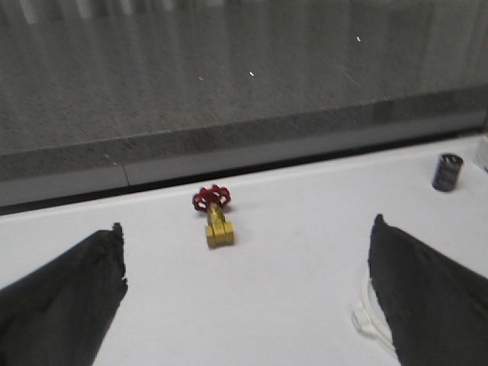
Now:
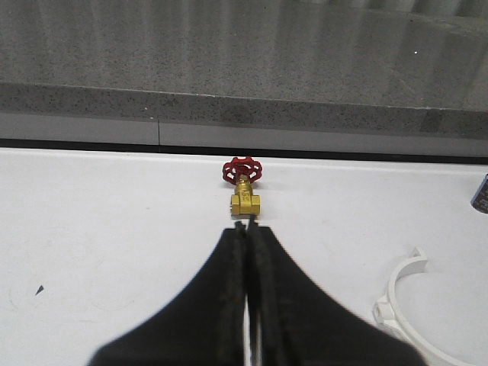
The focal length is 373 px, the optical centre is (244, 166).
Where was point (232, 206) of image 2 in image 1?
[208, 237]
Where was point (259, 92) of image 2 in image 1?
[213, 118]
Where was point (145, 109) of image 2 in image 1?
[106, 156]
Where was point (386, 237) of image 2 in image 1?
[356, 234]
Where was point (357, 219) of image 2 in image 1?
[326, 222]
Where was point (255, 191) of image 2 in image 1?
[227, 215]
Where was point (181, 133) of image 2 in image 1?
[147, 170]
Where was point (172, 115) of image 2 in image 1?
[134, 157]
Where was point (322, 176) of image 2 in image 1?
[289, 184]
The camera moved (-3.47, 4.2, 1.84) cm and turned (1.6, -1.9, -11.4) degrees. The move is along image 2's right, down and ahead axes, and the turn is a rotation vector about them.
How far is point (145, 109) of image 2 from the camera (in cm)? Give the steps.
In image 1: (106, 156)
Lens distortion: small
Corrected for the turn = (106, 156) rotated by (-1.6, 1.9, 11.4) degrees = (124, 141)
Parallax in y = 141 - 109 = 32 px
Pixels from centre = 141 - 166 = -25 px
Depth = (focal length * move down - pixels from centre * move ahead) / parallax = (373 * 4.2 - (-25) * 1.84) / 32 = (1566.6 - (-46)) / 32 = 1612.6 / 32 = 50.4 cm
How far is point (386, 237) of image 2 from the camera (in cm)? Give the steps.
In image 1: (356, 234)
Lens distortion: small
Corrected for the turn = (356, 234) rotated by (-1.6, 1.9, 11.4) degrees = (353, 268)
Parallax in x = 353 - 386 = -33 px
Pixels from centre = 353 - 244 = 109 px
Depth = (focal length * move right - pixels from centre * move ahead) / parallax = (373 * (-3.47) - 109 * 1.84) / (-33) = (-1294.31 - 200.56) / (-33) = -1494.87 / (-33) = 45.3 cm
